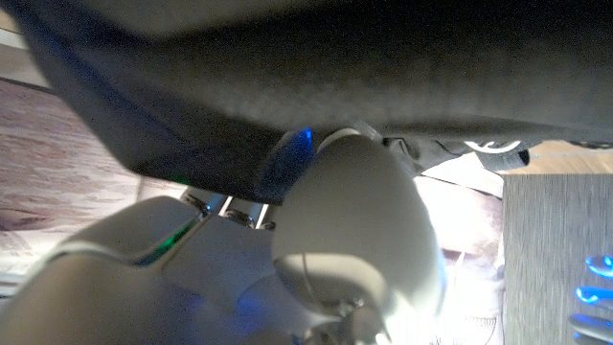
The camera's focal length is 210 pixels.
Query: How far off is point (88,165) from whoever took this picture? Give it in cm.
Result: 24.3 cm, roughly.
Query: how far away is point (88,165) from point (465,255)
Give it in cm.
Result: Roughly 84.1 cm.
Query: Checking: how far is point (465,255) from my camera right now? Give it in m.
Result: Its depth is about 0.617 m.
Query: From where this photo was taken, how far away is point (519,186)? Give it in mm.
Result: I'd say 1457 mm.
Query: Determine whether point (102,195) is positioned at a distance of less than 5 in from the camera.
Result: No
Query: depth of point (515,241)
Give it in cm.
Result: The camera is 143.8 cm from point (515,241).
